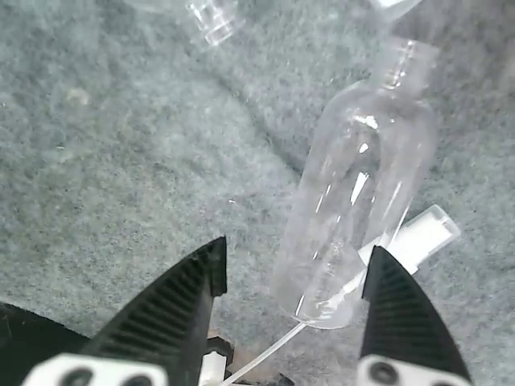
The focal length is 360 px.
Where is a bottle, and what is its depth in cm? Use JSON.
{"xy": [374, 144], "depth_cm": 15.5}
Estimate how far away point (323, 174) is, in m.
0.162
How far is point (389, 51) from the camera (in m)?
0.136
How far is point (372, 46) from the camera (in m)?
0.135
